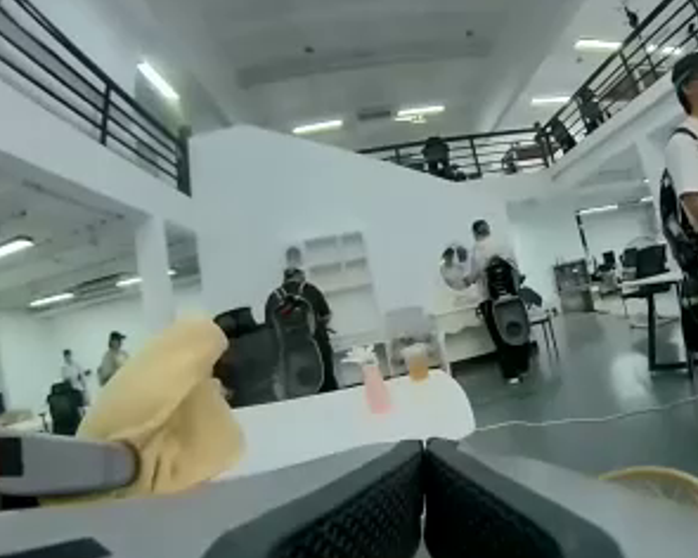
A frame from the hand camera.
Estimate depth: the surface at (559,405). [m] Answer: roughly 2.252 metres
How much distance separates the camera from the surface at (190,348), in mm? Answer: roughly 230 millimetres
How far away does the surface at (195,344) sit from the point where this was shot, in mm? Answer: roughly 232 millimetres
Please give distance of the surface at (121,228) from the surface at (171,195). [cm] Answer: roughly 83.7 centimetres
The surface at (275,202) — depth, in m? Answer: roughly 4.265 metres
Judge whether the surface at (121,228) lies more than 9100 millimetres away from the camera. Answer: no
